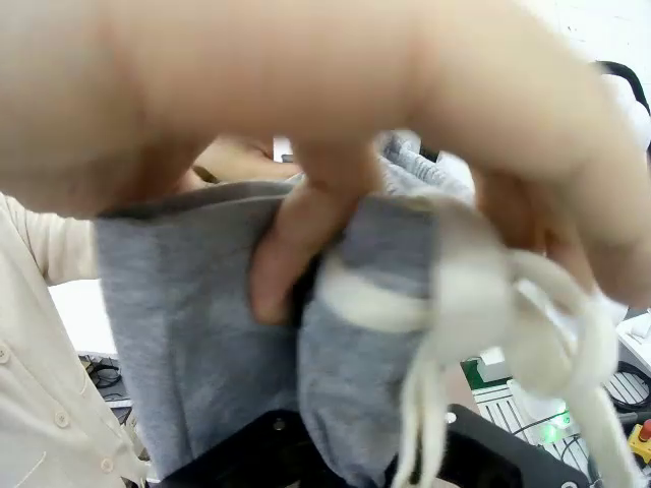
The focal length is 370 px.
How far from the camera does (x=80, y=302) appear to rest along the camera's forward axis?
4.066 feet

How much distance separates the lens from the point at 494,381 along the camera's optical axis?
1486mm

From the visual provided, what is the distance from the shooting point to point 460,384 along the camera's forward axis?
69.9 centimetres

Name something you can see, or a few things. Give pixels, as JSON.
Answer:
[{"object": "white drawstring", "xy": [458, 334]}]

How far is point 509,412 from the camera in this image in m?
0.74

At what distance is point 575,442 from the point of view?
610 millimetres

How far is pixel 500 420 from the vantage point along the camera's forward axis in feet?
2.39

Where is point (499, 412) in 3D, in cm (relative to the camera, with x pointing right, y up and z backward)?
(42.4, -39.5, -75.5)

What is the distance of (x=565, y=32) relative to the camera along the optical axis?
1.32 m

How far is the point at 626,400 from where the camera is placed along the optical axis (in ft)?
2.16

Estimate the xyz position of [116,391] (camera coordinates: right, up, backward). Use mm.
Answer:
(-1248, -865, -1855)
